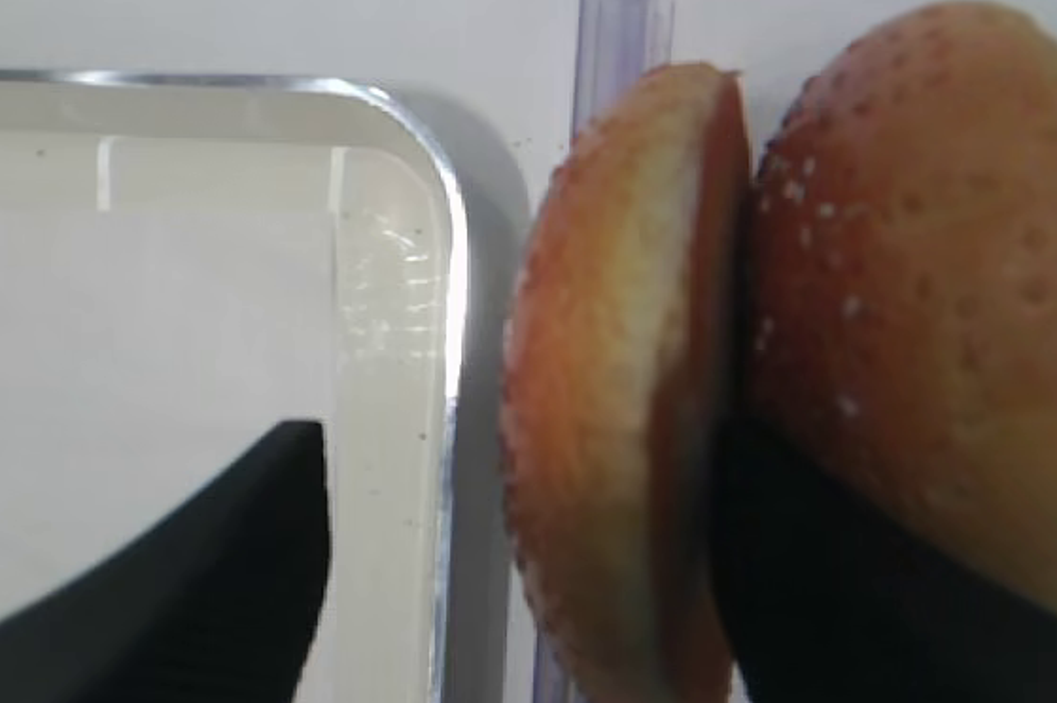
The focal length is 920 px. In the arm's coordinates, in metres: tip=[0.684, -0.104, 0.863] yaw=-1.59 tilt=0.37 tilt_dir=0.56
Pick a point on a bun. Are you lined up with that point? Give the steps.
Bun: at (617, 333)
Spot straight below the gripper: (520, 479)
Offset right in the picture ≈ 0.015 m
Offset up in the picture ≈ 0.022 m
Picture right, in the arm's axes = (cos(yaw), sin(yaw)) = (cos(-1.59), sin(-1.59)) = (-0.019, -1.000)
Picture up, in the arm's axes = (-sin(yaw), cos(yaw)) = (1.000, -0.019)
Move = offset right · picture right + offset up · picture up = 0.015 · (-0.019, -1.000) + 0.022 · (1.000, -0.019) = (0.022, -0.015) m
Target = tip + move = (0.684, -0.104) + (0.022, -0.015) = (0.706, -0.119) m
Length of the move = √(0.022² + (-0.015)²) = 0.027 m
Lined up (within 0.02 m)? 0.027 ≥ 0.02, so no
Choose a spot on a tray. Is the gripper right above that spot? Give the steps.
Tray: at (167, 267)
Spot straight below the gripper: (520, 479)
Offset right in the picture ≈ -0.095 m
Offset up in the picture ≈ 0.024 m
Picture right, in the arm's axes = (cos(yaw), sin(yaw)) = (cos(-1.59), sin(-1.59)) = (-0.019, -1.000)
Picture up, in the arm's axes = (-sin(yaw), cos(yaw)) = (1.000, -0.019)
Move = offset right · picture right + offset up · picture up = -0.095 · (-0.019, -1.000) + 0.024 · (1.000, -0.019) = (0.026, 0.095) m
Target = tip + move = (0.684, -0.104) + (0.026, 0.095) = (0.710, -0.009) m
Length of the move = √(0.026² + 0.095²) = 0.098 m
Lined up (within 0.02 m)? 0.098 ≥ 0.02, so no
